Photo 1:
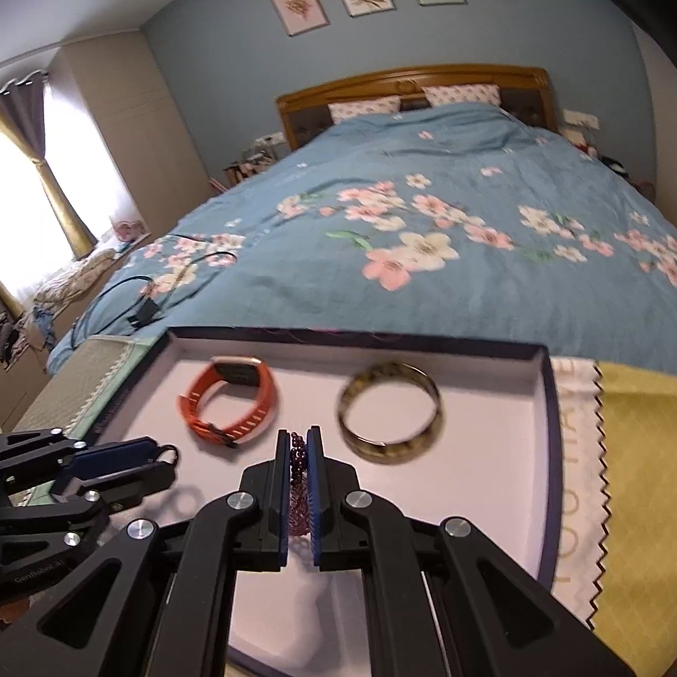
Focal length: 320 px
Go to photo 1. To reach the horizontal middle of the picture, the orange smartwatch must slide right.
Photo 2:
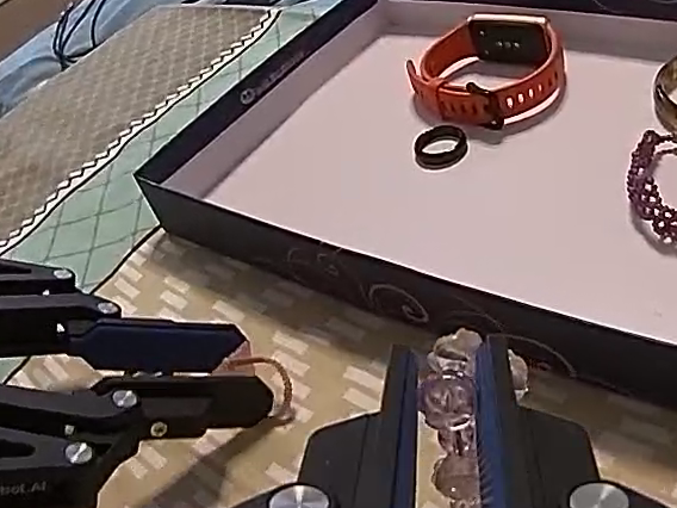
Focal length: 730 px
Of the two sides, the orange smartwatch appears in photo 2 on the right.
